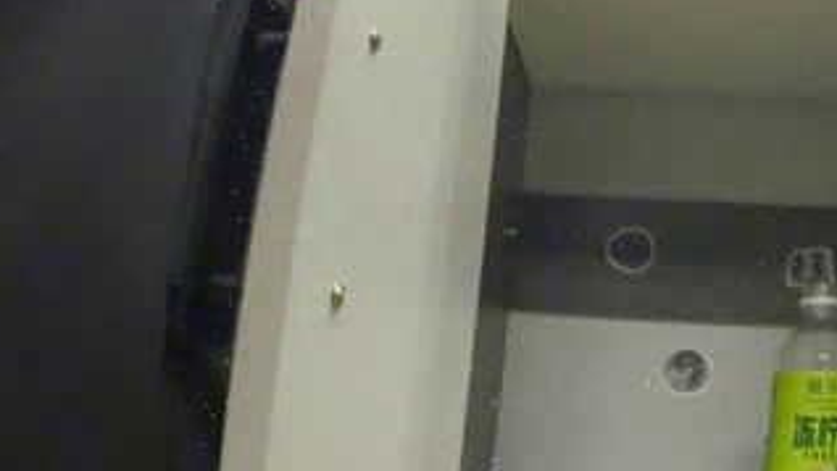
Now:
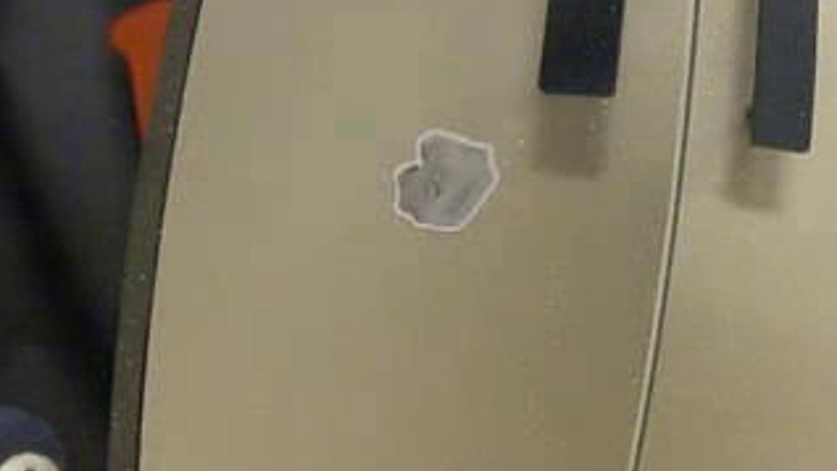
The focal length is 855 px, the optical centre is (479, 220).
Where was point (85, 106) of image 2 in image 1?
hidden
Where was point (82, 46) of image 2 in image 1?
hidden
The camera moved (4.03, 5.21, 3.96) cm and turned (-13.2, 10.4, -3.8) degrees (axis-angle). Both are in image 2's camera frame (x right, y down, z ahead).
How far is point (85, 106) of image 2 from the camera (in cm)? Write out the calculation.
Same point in image 1: hidden, so can't triangulate
Depth by eye ≈ 106.2 cm
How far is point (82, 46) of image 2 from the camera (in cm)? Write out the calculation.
Same point in image 1: hidden, so can't triangulate
Depth by eye ≈ 105.9 cm
